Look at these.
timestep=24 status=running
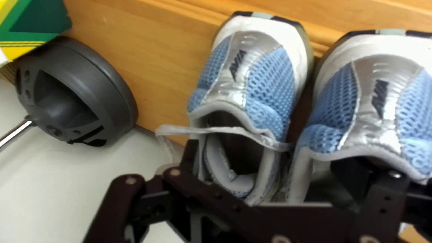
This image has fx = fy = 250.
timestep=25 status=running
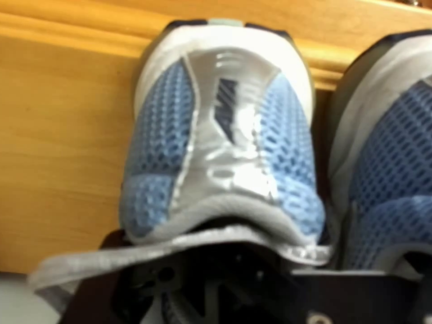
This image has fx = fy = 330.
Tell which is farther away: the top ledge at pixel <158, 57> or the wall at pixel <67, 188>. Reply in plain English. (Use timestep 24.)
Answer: It would be the wall.
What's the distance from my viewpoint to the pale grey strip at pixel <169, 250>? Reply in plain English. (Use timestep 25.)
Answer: It's about 8.2 cm away.
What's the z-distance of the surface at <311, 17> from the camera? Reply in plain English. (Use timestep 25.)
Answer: Somewhere near 18.9 cm.
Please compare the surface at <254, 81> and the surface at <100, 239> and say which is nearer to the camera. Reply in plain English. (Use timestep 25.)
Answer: Should be the surface at <254, 81>.
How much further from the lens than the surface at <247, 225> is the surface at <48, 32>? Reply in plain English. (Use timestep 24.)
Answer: Estimated 20.4 cm.
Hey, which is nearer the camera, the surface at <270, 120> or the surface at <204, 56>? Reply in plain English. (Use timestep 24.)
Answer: The surface at <270, 120> is nearer.
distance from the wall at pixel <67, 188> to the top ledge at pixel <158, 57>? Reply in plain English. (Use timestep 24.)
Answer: I'd say 24.0 cm.
